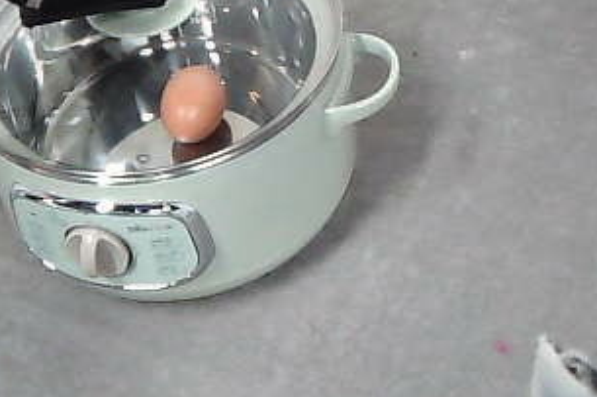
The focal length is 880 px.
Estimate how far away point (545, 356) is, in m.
0.135
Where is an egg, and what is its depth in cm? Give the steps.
Location: (194, 96)
Endpoints: (193, 67), (193, 141)
Size in pixels = 141 - 67 = 74 px
Real size ≈ 5.0 cm
Depth = focal length · real size / size in pixels = 880 · 5.0 / 74 = 59.5 cm
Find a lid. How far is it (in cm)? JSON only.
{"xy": [63, 96], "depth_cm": 61.8}
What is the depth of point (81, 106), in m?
0.627
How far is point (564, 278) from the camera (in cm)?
56.0
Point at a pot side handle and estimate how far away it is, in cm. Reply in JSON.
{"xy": [365, 44], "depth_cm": 54.4}
